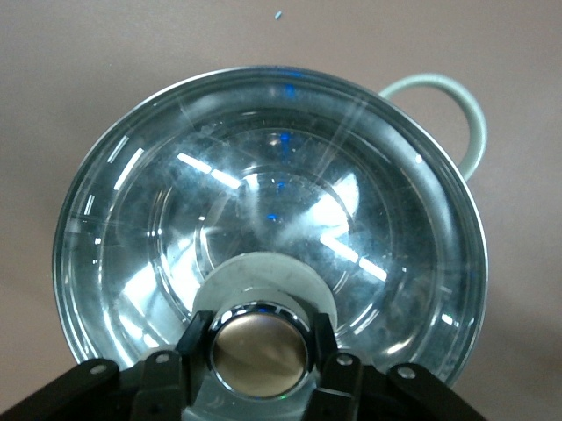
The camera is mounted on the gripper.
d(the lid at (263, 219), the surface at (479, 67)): 22.9 cm
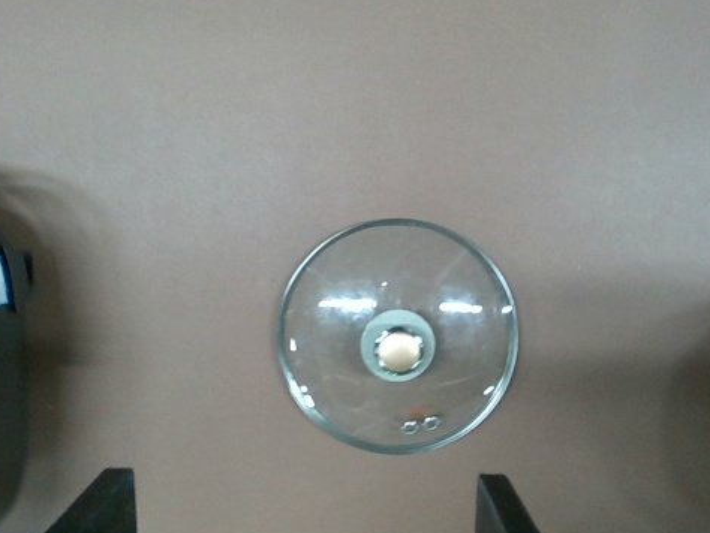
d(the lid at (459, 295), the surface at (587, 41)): 27.4 cm
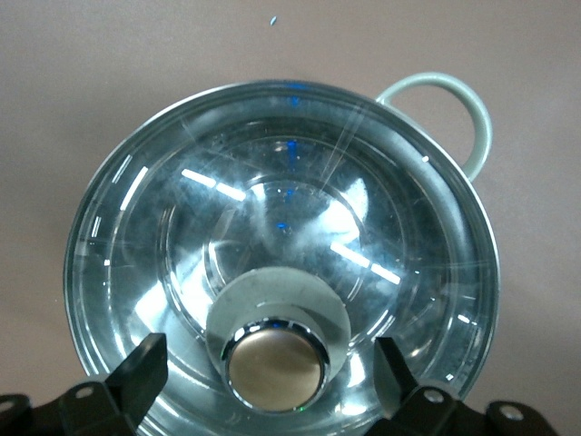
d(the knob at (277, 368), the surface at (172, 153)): 12.8 cm
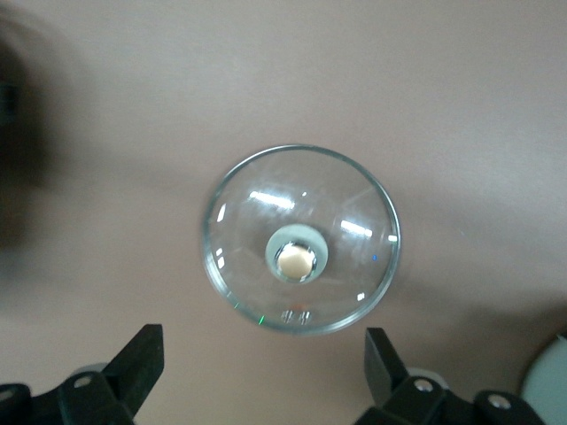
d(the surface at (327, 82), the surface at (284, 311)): 28.2 cm
